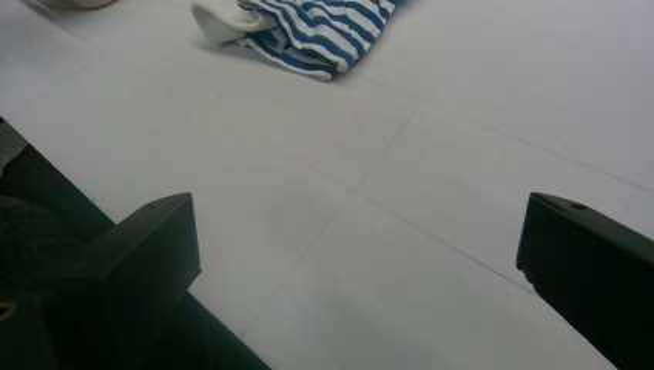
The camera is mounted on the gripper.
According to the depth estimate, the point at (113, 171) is 25.5 cm from the camera.
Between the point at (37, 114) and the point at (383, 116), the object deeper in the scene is the point at (37, 114).
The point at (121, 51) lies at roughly 33.5 cm from the camera.
